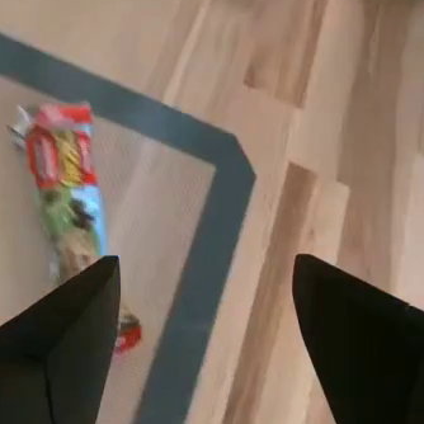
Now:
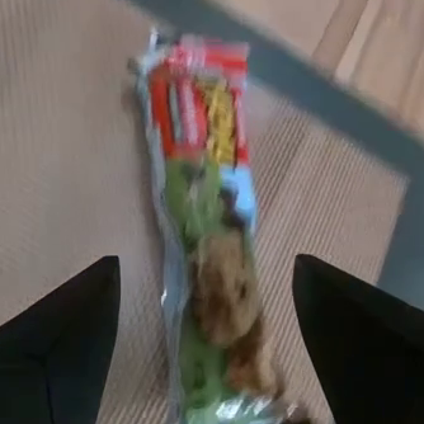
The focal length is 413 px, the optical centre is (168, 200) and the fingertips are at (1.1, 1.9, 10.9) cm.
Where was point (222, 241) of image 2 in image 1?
[72, 234]
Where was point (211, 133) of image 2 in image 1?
[65, 168]
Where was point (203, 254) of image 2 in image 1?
[63, 243]
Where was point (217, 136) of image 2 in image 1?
[69, 168]
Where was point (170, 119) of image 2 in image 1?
[38, 165]
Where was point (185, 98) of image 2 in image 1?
[46, 154]
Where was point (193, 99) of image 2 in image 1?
[51, 153]
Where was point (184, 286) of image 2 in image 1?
[56, 261]
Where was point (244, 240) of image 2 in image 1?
[90, 231]
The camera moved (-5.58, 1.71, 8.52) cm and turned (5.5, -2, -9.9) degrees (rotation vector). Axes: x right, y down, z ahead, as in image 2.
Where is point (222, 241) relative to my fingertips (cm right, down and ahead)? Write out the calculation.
In image 1: (72, 234)
Lens distortion: small
With the camera's turn undone = (72, 234) rotated by (-5.5, 2, 9.9) degrees = (78, 258)
Parallax in x = 78 - 222 = -144 px
Pixels from centre = 78 - 168 = -90 px
Depth = (focal length × move right - pixels from centre × move ahead) / parallax = (413 × (-5.58) - (-90) × 8.52) / (-144) = (-2304.54 - (-766.8)) / (-144) = -1537.74 / (-144) = 10.7 cm
Right of the camera = (x - centre x) × depth / focal length = (222 - 168) × 10.7 / 413 = 1.4 cm
Down from the camera = (y - centre y) × depth / focal length = (241 - 200) × 10.7 / 413 = 1.1 cm
Offset = (right, down, depth) - fingertips = (1.4, 1.1, 10.7) - (1.1, 1.9, 10.9) = (0.3, -0.8, -0.2) cm
Between the fingers? yes
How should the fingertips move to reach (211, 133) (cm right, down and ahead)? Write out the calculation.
In image 1: (65, 168)
Lens distortion: small
With the camera's turn undone = (65, 168) rotated by (-5.5, 2, 9.9) degrees = (84, 192)
Parallax in x = 84 - 211 = -127 px
Pixels from centre = 84 - 168 = -84 px
Depth = (focal length × move right - pixels from centre × move ahead) / parallax = (413 × (-5.58) - (-84) × 8.52) / (-127) = (-2304.54 - (-715.68)) / (-127) = -1588.86 / (-127) = 12.5 cm
Right of the camera = (x - centre x) × depth / focal length = (211 - 168) × 12.5 / 413 = 1.3 cm
Down from the camera = (y - centre y) × depth / focal length = (133 - 200) × 12.5 / 413 = -2.0 cm
Offset = (right, down, depth) - fingertips = (1.3, -2.0, 12.5) - (1.1, 1.9, 10.9) = (0.2, -3.9, 1.6) cm
Between the fingers? no
